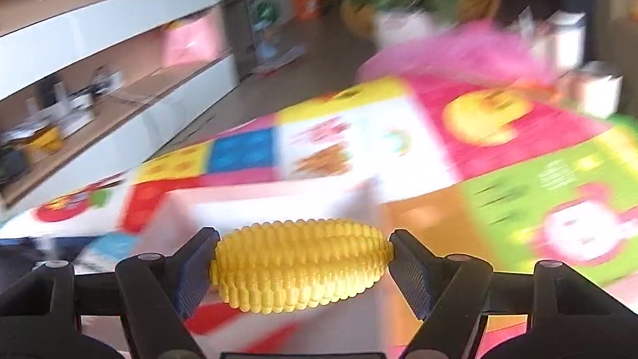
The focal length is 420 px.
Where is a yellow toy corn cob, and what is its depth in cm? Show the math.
Location: (303, 268)
Edge pixels: (209, 273), (391, 258)
Apparent span = √((391 - 209)² + (273 - 258)²) = 183 px
Actual span ≈ 5.3 cm
Depth = focal length · actual span / apparent span = 420 · 5.3 / 183 = 12.2 cm
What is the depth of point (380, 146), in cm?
52.5
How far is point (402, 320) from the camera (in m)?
0.222
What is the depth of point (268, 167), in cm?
53.0
